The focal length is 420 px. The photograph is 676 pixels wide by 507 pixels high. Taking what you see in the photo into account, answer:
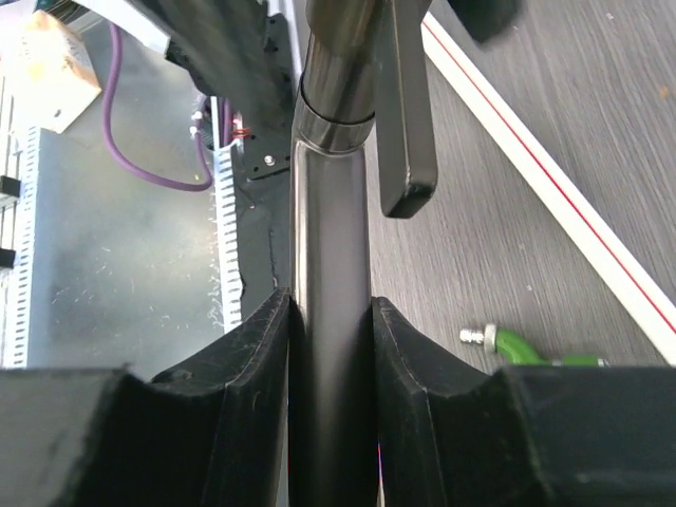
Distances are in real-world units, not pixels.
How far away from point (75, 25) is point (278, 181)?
19.35 inches

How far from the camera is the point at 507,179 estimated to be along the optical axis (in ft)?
1.16

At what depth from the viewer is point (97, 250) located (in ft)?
1.77

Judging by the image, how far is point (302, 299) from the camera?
0.417 feet

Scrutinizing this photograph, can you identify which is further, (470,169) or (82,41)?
(82,41)

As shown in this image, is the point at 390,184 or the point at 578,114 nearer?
the point at 390,184

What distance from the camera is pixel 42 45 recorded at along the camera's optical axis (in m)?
0.56

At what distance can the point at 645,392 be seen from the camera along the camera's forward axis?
3.3 cm

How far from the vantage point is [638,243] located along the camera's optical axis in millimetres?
306

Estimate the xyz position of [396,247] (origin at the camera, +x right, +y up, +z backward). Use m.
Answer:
(0.052, 0.005, -0.381)

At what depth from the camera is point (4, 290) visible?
0.60m

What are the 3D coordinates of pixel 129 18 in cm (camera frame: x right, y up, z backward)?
(-17.0, 19.0, -33.1)

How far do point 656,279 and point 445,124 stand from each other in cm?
21.0

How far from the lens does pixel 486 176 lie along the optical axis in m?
0.36

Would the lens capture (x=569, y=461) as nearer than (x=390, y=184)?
Yes

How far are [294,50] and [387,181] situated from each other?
0.44 m

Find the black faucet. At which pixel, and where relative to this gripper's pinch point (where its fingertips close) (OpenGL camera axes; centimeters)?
(336, 158), offset (0.2, 5.0, 1.0)

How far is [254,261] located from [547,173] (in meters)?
0.29
